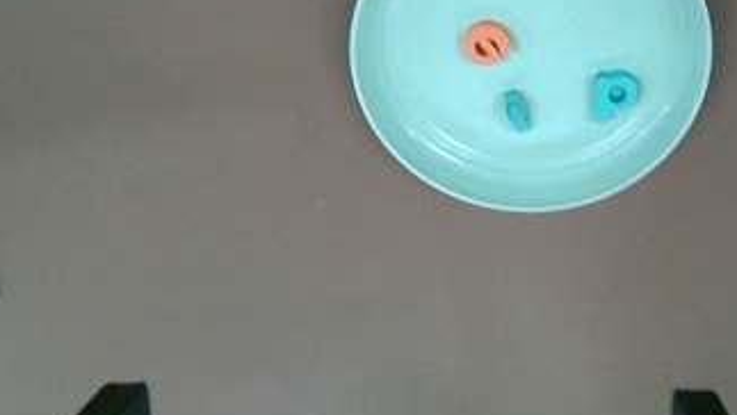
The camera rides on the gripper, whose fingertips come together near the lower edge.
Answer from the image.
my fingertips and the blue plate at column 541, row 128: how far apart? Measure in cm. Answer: Something like 37.0 cm.
